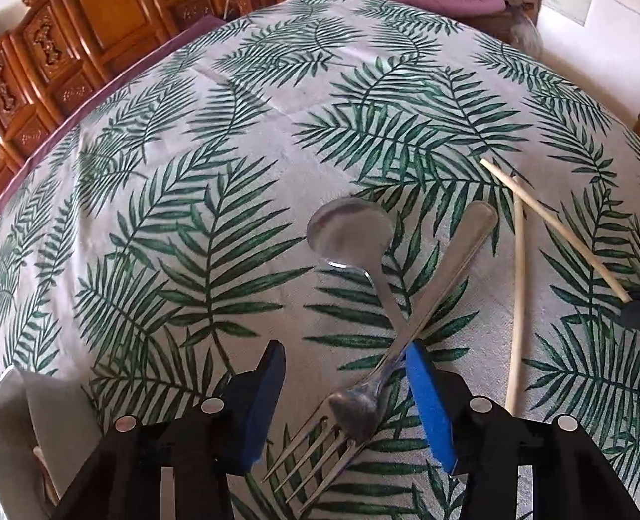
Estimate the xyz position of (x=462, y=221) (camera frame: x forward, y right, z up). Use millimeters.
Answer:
(153, 77, 22)

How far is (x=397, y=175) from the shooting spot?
6.82 inches

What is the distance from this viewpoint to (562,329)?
116 millimetres

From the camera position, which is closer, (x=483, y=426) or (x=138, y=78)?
(x=483, y=426)

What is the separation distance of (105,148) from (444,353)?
364 millimetres

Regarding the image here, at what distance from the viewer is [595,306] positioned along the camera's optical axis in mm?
116

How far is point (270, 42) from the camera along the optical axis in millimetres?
298

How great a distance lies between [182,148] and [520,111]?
0.914ft

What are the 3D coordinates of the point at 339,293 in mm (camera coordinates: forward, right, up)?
(146, 9, -16)

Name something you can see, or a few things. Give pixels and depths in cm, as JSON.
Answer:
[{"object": "palm-leaf tablecloth", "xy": [198, 241], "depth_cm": 17.5}]

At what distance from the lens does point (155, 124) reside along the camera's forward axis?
0.829ft

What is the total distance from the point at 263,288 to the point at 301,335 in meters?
0.032

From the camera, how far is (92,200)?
0.221m

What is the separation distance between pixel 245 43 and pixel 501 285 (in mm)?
391

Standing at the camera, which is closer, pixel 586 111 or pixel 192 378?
pixel 192 378

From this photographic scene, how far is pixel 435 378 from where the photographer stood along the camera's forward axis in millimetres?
88

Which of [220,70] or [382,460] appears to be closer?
[382,460]

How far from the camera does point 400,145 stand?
7.26 inches
